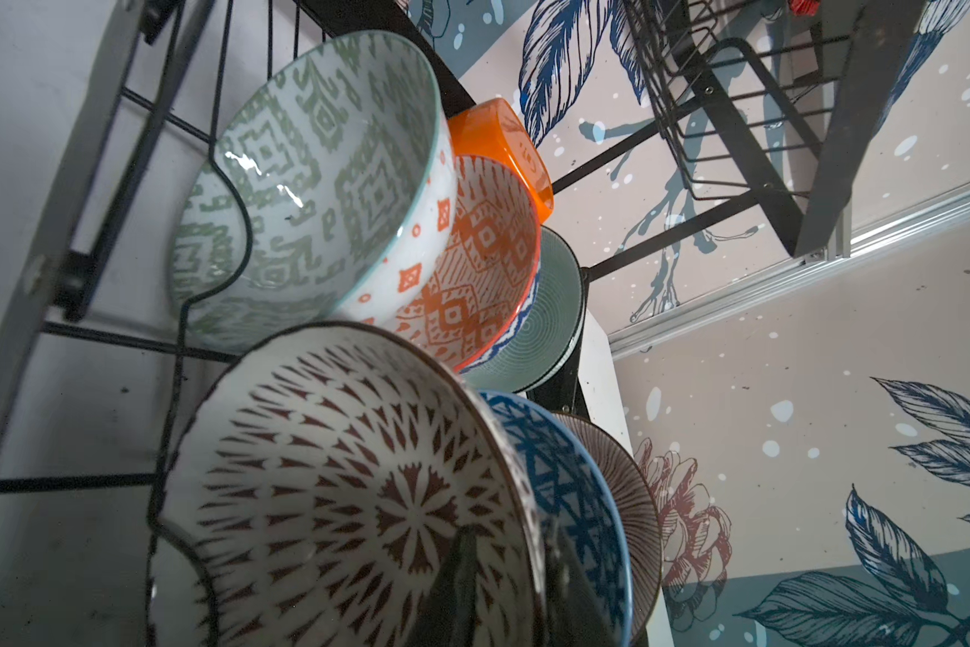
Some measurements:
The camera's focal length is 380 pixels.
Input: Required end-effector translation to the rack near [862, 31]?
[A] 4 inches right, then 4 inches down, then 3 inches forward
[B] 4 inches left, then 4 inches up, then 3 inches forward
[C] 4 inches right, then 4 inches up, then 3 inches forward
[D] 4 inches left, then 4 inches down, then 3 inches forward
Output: C
